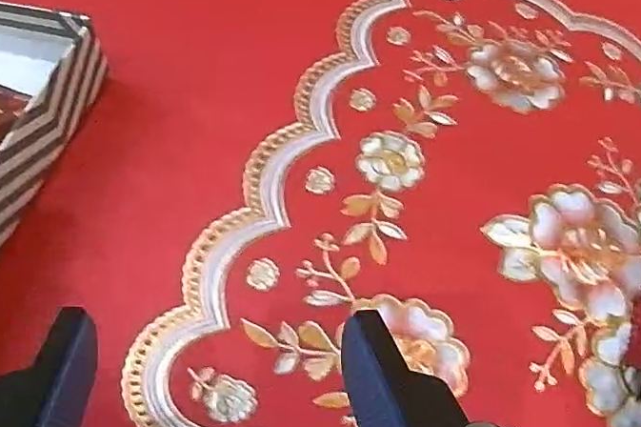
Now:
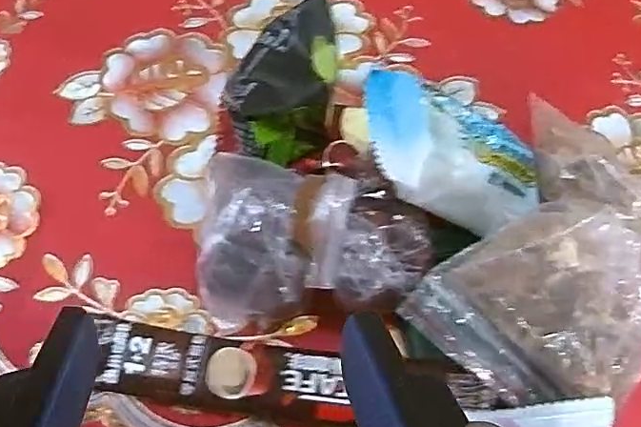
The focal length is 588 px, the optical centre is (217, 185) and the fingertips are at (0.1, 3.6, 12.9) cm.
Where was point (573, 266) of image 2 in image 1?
out of view
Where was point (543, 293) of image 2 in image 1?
out of view
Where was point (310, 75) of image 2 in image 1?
out of view
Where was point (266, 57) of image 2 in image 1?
out of view
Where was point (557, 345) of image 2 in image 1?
out of view
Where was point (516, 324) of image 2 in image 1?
out of view
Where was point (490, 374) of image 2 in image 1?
out of view
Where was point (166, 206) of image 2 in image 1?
[588, 390]
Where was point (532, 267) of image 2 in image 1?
out of view
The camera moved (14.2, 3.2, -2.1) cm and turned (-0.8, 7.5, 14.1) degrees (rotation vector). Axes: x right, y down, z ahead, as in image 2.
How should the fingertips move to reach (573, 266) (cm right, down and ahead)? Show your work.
In image 1: out of view, so can't triangulate
Estimated depth ≈ 13.6 cm
Right of the camera ≈ 9.6 cm
Down from the camera ≈ 2.2 cm
Offset = (right, down, depth) - fingertips = (9.6, 2.2, 13.6) - (0.1, 3.6, 12.9) = (9.5, -1.4, 0.7) cm
Between the fingers? no
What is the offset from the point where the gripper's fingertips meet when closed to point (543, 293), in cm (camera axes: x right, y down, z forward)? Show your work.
In image 1: out of view, so can't triangulate
Estimated depth ≈ 13.7 cm
Right of the camera ≈ 8.7 cm
Down from the camera ≈ 2.9 cm
Offset = (right, down, depth) - fingertips = (8.7, 2.9, 13.7) - (0.1, 3.6, 12.9) = (8.6, -0.7, 0.8) cm
Between the fingers? no
